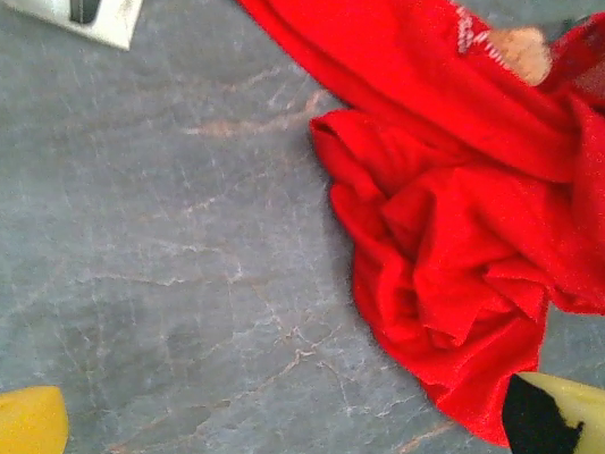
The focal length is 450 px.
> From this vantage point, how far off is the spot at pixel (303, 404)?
In camera coordinates, the spot at pixel (303, 404) has a depth of 294 millimetres.
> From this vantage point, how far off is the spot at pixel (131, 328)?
In camera coordinates, the spot at pixel (131, 328) has a depth of 261 millimetres.
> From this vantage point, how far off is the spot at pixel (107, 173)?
In camera coordinates, the spot at pixel (107, 173) has a depth of 271 millimetres.
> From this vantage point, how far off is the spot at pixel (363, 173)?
In camera coordinates, the spot at pixel (363, 173) has a depth of 312 millimetres.
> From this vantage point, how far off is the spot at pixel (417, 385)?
In camera coordinates, the spot at pixel (417, 385) has a depth of 329 millimetres.
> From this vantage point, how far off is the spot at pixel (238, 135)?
In camera coordinates, the spot at pixel (238, 135) has a depth of 310 millimetres.
